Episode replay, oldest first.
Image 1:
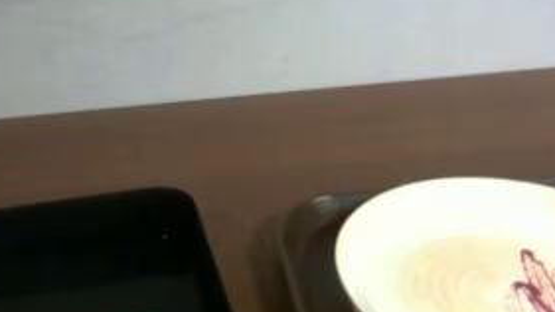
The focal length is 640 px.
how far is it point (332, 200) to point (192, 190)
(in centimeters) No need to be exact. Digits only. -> 10
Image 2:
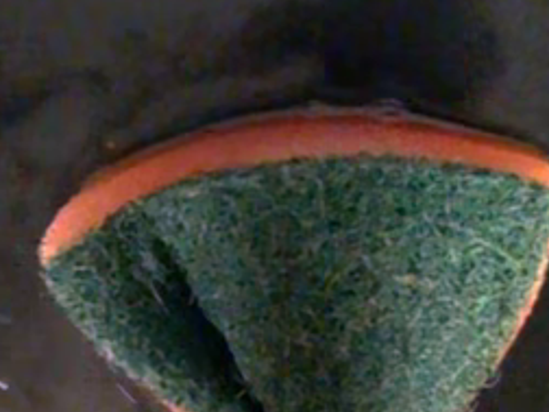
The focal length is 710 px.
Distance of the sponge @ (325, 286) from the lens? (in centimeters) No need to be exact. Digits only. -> 8
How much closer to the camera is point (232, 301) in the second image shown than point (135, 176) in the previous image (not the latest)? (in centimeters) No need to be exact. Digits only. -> 41
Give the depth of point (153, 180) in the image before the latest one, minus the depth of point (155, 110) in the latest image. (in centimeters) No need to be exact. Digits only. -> 40
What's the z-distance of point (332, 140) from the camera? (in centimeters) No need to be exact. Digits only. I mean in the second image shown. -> 8
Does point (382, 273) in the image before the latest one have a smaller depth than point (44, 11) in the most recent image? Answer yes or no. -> no
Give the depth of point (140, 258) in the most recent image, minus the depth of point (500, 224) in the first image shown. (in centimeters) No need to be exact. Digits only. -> -34
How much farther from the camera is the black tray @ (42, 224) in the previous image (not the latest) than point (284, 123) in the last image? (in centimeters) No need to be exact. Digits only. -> 29
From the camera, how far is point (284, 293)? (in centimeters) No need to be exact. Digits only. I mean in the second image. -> 8
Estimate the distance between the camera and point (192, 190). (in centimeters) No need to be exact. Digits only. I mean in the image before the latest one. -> 48
